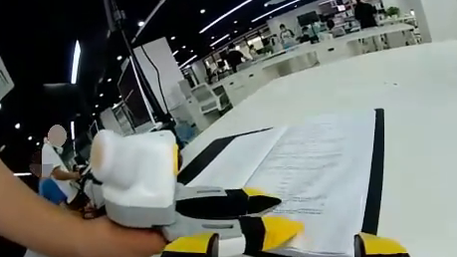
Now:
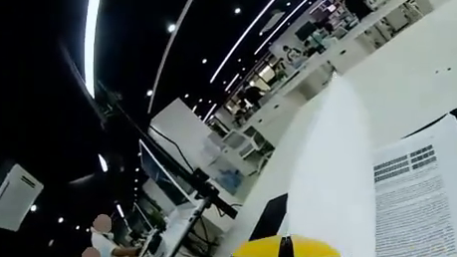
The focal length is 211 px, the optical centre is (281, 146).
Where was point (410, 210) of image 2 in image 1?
[311, 156]
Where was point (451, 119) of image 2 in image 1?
[372, 113]
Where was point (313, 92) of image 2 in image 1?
[287, 72]
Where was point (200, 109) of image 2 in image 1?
[180, 55]
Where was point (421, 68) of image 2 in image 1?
[377, 78]
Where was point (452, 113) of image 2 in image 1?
[375, 109]
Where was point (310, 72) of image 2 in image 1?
[294, 55]
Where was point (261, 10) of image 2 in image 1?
out of view
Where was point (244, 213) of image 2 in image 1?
[190, 147]
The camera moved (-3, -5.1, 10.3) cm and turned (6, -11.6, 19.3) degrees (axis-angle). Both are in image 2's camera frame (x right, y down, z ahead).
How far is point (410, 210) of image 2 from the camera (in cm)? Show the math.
Same point in image 1: (311, 156)
Lens distortion: too large to triangulate
Depth ≈ 19.6 cm
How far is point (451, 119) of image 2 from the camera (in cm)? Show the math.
Same point in image 1: (372, 113)
Lens distortion: too large to triangulate
Depth ≈ 23.1 cm
